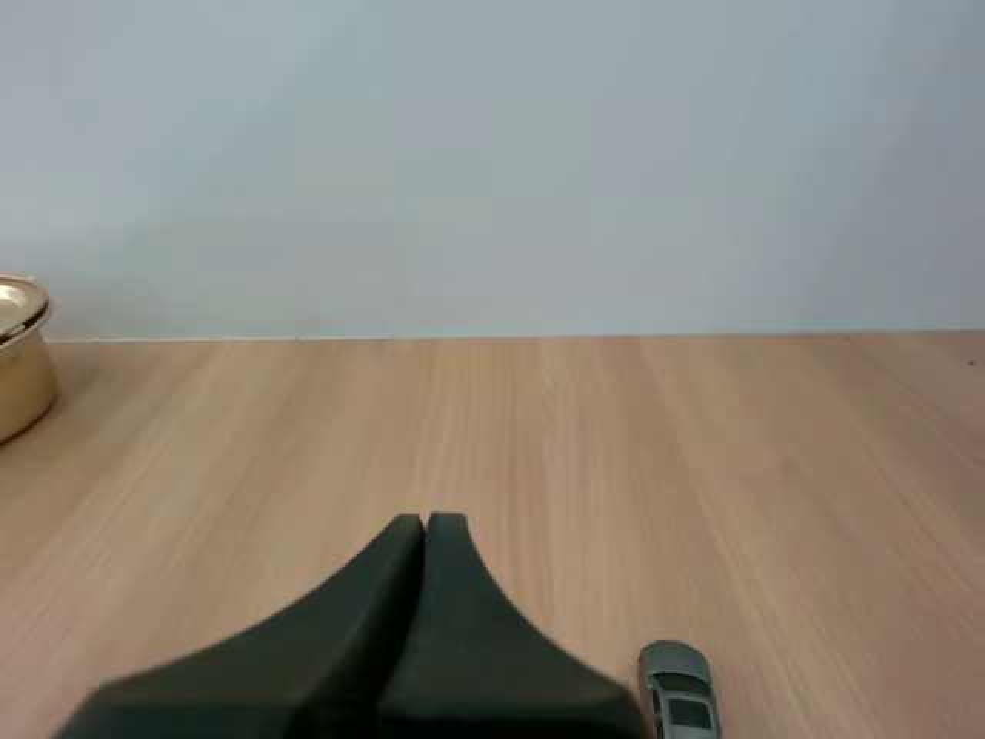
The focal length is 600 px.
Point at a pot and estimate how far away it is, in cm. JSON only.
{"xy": [28, 388], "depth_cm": 38.6}
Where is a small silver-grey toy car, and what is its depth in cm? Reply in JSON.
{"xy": [674, 676], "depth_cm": 22.0}
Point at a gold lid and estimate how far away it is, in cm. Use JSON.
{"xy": [22, 296], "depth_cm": 40.2}
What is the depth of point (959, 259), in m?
0.45
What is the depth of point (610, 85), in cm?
39.4
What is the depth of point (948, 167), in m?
0.42
